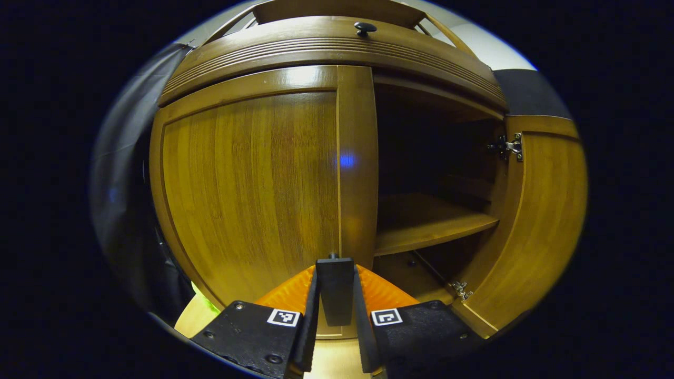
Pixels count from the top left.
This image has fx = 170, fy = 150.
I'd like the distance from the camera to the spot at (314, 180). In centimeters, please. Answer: Close to 13.9 cm.
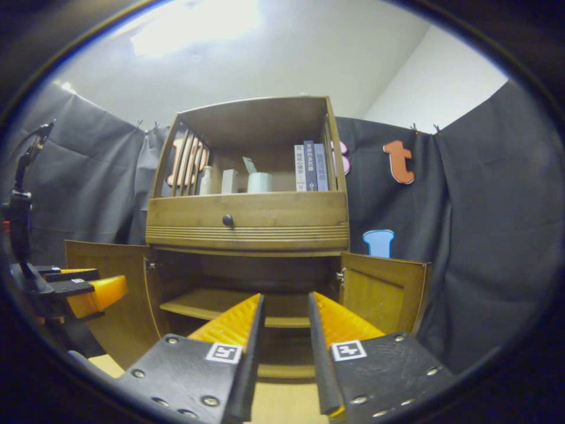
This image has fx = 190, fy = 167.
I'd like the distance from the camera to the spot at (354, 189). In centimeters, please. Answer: Close to 73.4 cm.
